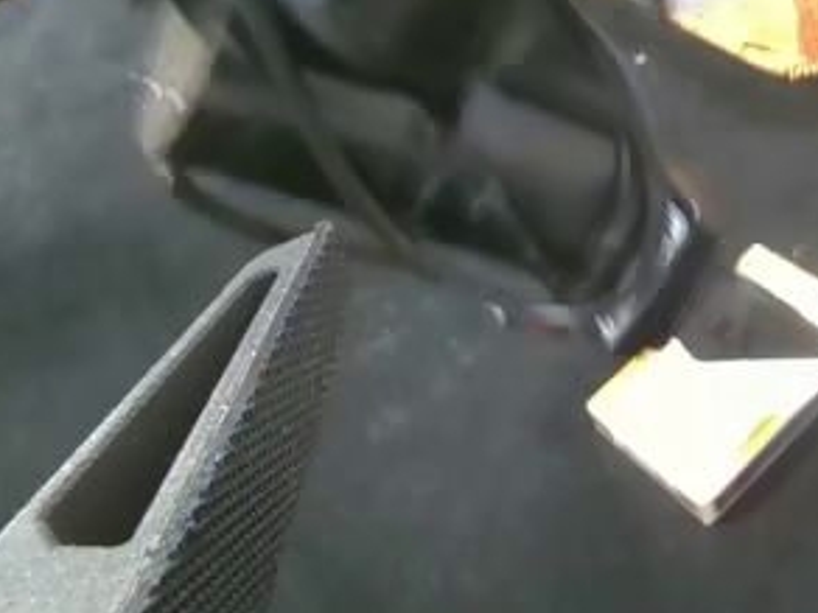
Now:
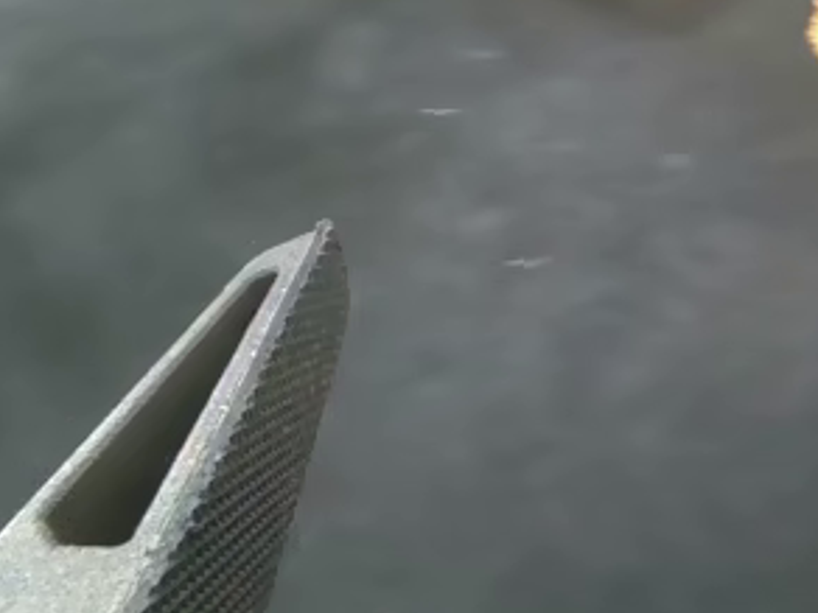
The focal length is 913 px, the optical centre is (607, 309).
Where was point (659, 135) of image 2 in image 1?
[782, 229]
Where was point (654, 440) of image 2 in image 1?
[764, 528]
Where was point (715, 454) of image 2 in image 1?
out of view
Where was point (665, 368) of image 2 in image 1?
[778, 457]
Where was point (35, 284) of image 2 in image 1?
[186, 330]
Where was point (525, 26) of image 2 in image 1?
[655, 117]
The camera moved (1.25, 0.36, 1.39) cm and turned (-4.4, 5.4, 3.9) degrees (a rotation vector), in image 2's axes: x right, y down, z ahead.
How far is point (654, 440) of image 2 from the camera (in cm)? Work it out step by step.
Match in image 1: (764, 528)
Lens distortion: small
Corrected for the turn = (764, 528) rotated by (4.4, -5.4, -3.9) degrees = (687, 445)
Shift in x = 687 − 654 = 33 px
Pixels from centre = 687 − 607 = 80 px
Depth = (focal length × move right − pixels from centre × move ahead) / shift = (913 × 1.25 − 80 × 1.39) / 33 = (1141.25 − 111.2) / 33 = 1030.05 / 33 = 31.2 cm
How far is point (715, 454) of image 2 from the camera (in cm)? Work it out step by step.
Match in image 1: out of view, so can't triangulate
Depth ≈ 30.5 cm
